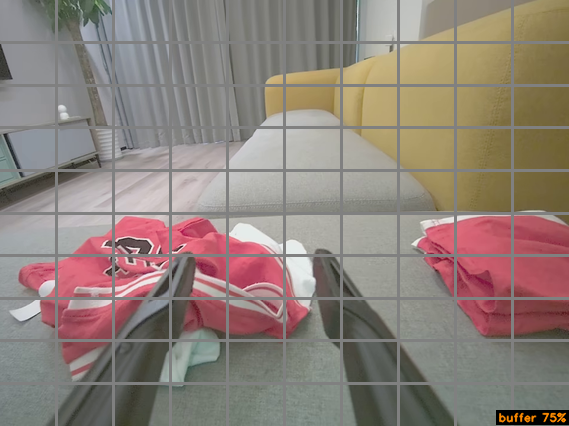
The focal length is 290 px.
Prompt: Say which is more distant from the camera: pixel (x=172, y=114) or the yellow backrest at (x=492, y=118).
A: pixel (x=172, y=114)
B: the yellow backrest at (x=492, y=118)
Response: A

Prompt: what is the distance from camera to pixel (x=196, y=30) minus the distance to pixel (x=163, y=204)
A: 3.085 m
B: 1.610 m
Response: B

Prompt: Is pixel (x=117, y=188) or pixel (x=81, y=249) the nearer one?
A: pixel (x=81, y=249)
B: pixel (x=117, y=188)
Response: A

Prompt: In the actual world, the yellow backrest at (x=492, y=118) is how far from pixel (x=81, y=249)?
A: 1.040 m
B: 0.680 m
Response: B

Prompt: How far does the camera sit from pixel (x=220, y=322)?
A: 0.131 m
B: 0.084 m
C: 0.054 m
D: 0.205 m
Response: D

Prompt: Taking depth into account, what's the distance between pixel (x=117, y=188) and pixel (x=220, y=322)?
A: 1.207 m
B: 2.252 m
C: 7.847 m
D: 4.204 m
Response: B

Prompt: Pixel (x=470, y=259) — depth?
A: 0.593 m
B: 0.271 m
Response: B

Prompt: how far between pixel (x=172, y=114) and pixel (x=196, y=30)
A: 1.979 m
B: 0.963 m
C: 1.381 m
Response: B

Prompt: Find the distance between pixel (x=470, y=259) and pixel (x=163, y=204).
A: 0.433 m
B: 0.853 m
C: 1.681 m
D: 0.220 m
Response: C

